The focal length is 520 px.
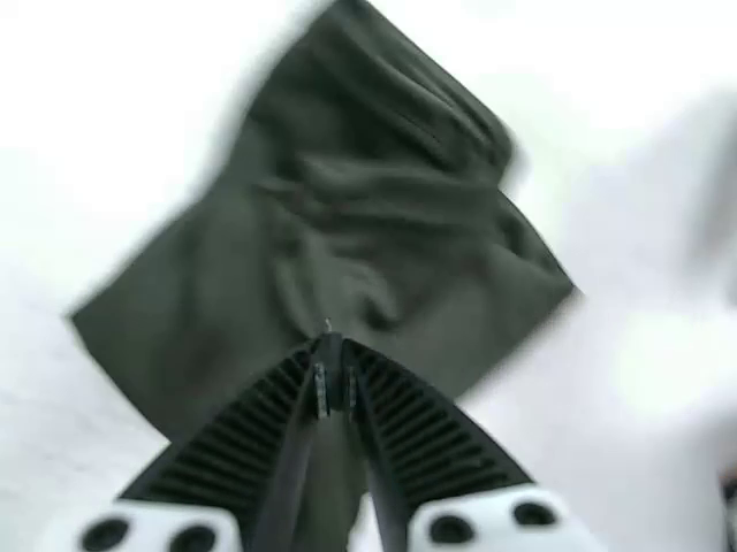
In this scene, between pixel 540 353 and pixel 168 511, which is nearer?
pixel 168 511

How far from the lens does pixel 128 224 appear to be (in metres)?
0.210

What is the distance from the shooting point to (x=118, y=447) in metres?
0.229

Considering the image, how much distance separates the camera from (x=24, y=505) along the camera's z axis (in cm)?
23.8

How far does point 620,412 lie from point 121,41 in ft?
0.791

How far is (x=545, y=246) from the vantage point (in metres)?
0.200

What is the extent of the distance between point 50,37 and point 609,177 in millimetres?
218

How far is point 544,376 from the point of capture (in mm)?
210

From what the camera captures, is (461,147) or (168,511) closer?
(168,511)

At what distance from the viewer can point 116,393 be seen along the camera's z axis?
225 millimetres

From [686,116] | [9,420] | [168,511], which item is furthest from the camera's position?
[9,420]

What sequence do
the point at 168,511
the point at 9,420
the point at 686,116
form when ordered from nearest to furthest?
the point at 168,511 < the point at 686,116 < the point at 9,420

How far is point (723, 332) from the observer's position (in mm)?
203

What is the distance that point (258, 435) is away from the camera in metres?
0.093

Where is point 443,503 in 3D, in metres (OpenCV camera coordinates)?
(0.011, 0.034, 0.077)

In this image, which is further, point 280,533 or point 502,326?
point 502,326

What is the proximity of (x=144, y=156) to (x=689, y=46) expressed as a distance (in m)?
0.204

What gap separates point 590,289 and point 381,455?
0.143 m

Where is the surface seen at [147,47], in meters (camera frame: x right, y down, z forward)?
(-0.082, -0.086, 0.195)

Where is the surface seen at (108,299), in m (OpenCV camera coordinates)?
(-0.106, 0.009, 0.214)

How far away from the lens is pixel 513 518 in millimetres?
76

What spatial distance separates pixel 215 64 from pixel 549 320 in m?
0.161

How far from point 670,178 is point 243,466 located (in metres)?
0.182
